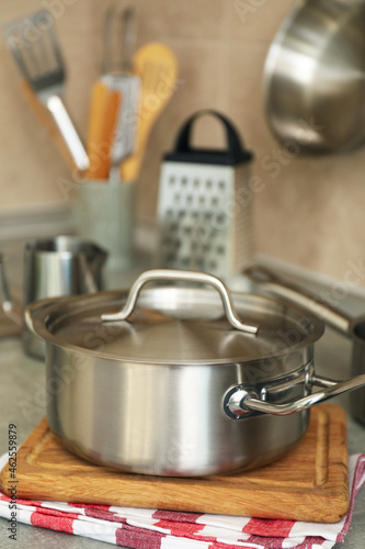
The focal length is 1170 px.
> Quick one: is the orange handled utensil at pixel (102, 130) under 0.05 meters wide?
Yep.
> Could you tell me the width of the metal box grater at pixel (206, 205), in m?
Approx. 0.11 meters.
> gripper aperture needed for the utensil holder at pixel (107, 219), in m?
Approx. 0.08 meters.
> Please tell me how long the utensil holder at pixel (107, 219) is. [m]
Approx. 0.12 meters.
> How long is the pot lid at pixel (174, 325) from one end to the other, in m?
Approx. 0.25 meters.
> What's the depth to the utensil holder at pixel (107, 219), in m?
Approx. 1.52 meters.
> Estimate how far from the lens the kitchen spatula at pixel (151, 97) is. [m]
Approx. 1.51 meters.
